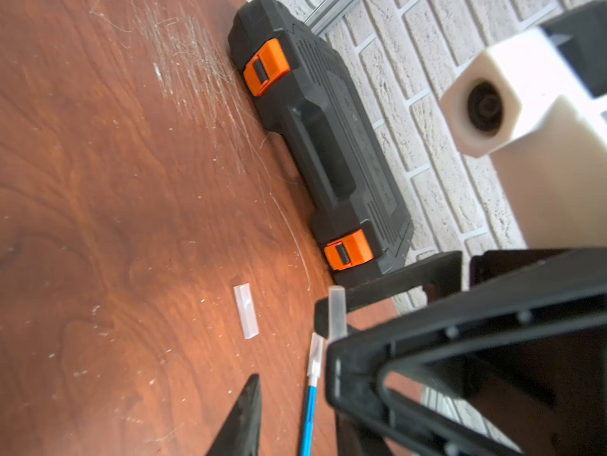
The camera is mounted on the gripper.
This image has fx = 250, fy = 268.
Is it more than 25 centimetres from the camera to the case at x=320, y=130? Return a boolean.
True
How much is the distance from point x=16, y=176 to the case at x=320, y=130?
Approximately 26.4 centimetres
Please determine whether point x=398, y=107 is closer to the camera than point x=161, y=335. Return a boolean.
False
What distance is point x=423, y=187 from the camera at?
Approximately 51.8 centimetres
Point x=221, y=132 is further than point x=538, y=106 by how much?
Approximately 18.5 centimetres
Could you estimate how far point x=156, y=84 is from the camera?
Approximately 22.4 centimetres
